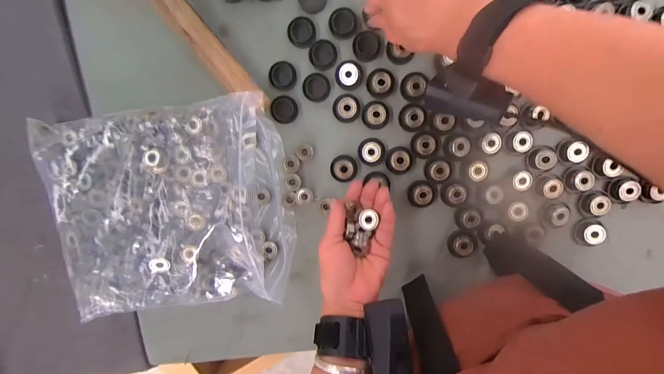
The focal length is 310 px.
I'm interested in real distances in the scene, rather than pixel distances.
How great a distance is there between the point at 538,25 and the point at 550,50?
0.061ft

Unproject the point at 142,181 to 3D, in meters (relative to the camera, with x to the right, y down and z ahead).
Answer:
(-0.202, -0.006, 0.326)

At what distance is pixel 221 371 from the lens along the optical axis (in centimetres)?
109.2

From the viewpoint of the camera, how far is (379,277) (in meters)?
0.309

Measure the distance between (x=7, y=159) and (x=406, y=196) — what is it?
0.462m

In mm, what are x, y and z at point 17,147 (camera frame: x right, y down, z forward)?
(-404, -51, 394)

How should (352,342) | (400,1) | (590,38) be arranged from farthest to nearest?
(352,342) > (400,1) > (590,38)

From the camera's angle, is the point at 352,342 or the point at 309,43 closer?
the point at 352,342

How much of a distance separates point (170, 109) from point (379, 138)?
240 mm

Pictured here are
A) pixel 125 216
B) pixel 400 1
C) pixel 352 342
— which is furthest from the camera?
pixel 125 216

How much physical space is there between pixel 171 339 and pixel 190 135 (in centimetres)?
39.8

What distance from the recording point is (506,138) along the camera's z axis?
1.137 ft

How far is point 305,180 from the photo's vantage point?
372 mm

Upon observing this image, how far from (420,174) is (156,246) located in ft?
1.007

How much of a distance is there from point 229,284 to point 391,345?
206 mm

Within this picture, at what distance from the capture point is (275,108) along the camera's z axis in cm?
35.5

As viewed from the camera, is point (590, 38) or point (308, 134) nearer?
point (590, 38)

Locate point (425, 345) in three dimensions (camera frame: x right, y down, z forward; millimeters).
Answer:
(90, 151, 293)

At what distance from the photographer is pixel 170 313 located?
0.528 metres

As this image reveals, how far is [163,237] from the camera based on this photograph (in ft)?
1.076

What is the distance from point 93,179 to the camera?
34.5 cm

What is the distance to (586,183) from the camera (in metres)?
0.343

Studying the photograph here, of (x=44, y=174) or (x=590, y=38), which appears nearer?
(x=590, y=38)
